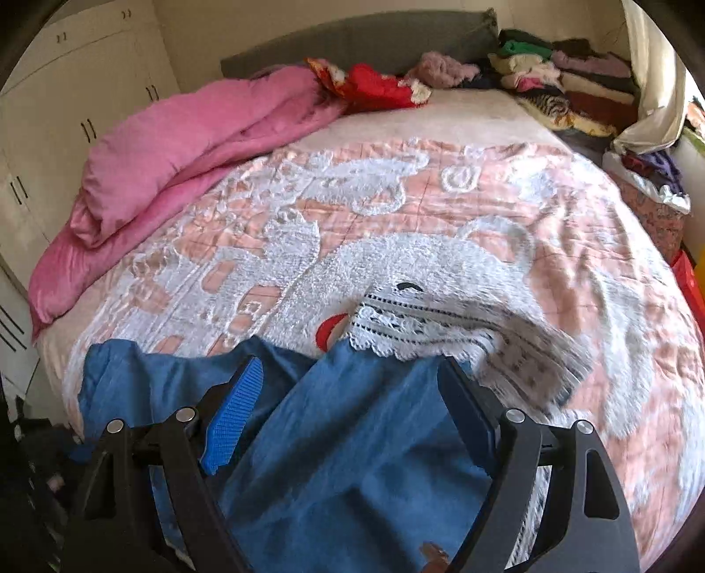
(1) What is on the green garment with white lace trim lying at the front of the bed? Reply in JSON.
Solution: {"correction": "The garment with white lace trim is blue, not green", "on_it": "a white lacy, patterned band"}
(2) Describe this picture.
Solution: A black two-fingered gripper reaches toward a blue garment with white lacy trim on a bed with a pink-and-white patterned cover, with a bright pink blanket and stacks of folded clothes further back.
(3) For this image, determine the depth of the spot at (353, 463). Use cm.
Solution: about 14.9cm
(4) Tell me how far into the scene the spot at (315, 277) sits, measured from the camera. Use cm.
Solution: about 28.3cm
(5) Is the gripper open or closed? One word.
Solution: Open
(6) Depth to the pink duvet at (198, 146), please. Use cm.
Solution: about 48.2cm
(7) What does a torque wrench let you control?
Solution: How tightly a fastener is turned
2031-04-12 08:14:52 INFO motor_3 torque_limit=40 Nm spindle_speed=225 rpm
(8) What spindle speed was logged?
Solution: 225 rpm
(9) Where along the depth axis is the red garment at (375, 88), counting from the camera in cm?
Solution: about 74.0cm
